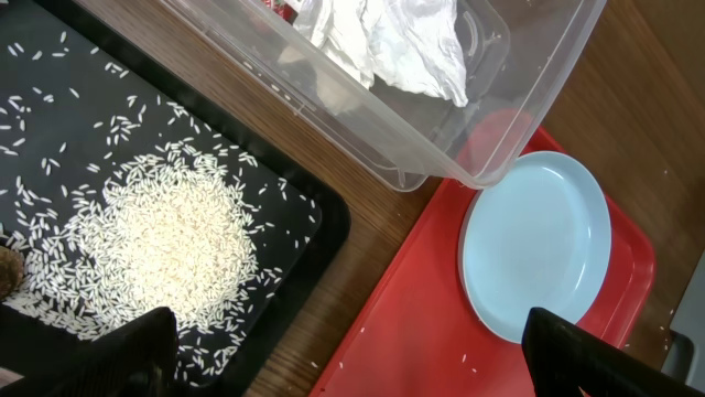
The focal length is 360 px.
Compute the distance between the fingertips and the plate seen at <534, 246>. I need it in mm. A rough figure will do. Reply in plain English. approx 321 millimetres
